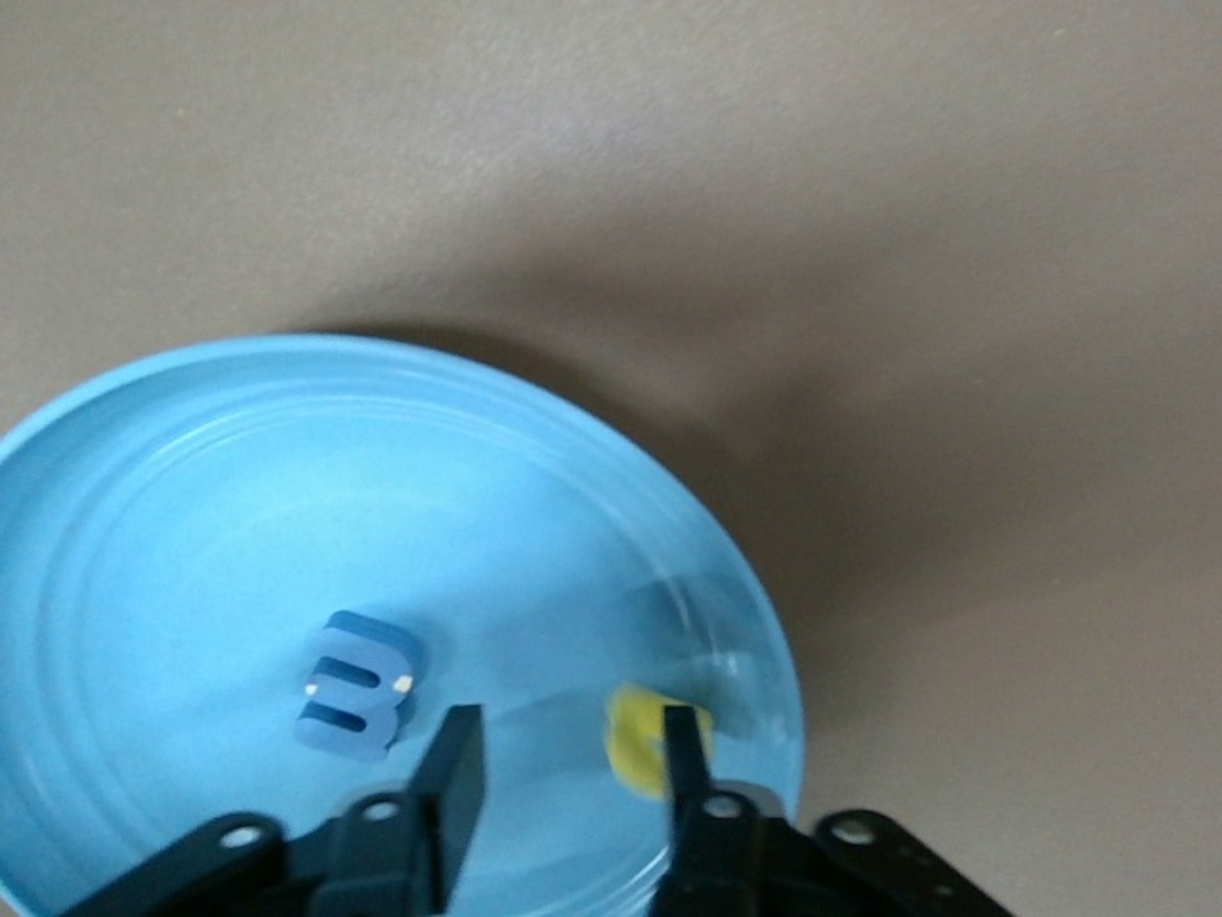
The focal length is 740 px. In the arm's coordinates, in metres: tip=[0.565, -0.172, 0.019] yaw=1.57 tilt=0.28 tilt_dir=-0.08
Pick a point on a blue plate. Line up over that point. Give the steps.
Blue plate: pixel (172, 497)
Where the gripper would land: (576, 696)
Gap right in the picture ≈ -0.088 m
Gap up in the picture ≈ 0.054 m
Picture right, in the arm's axes = (cos(yaw), sin(yaw)) = (cos(1.57), sin(1.57)) = (0.001, 1.000)
Picture up, in the arm's axes = (-sin(yaw), cos(yaw)) = (-1.000, 0.001)
Move = gap right × picture right + gap up × picture up = -0.088 × (0.001, 1.000) + 0.054 × (-1.000, 0.001) = (-0.054, -0.088) m
New position = tip + move = (0.565, -0.172) + (-0.054, -0.088) = (0.511, -0.260) m
Distance to move = √((-0.054)² + (-0.088)²) = 0.103 m
Lined up before the move (within 0.02 m)? 0.103 ≥ 0.02, so no
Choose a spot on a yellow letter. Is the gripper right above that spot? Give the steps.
Yellow letter: pixel (644, 744)
Where the gripper would land: (576, 696)
Gap right in the picture ≈ 0.016 m
Gap up in the picture ≈ -0.011 m
Picture right, in the arm's axes = (cos(yaw), sin(yaw)) = (cos(1.57), sin(1.57)) = (0.001, 1.000)
Picture up, in the arm's axes = (-sin(yaw), cos(yaw)) = (-1.000, 0.001)
Move = gap right × picture right + gap up × picture up = 0.016 × (0.001, 1.000) + (-0.011) × (-1.000, 0.001) = (0.011, 0.016) m
New position = tip + move = (0.565, -0.172) + (0.011, 0.016) = (0.576, -0.156) m
Distance to move = √(0.011² + 0.016²) = 0.019 m
Lined up (within 0.02 m)? 0.019 < 0.02, so yes
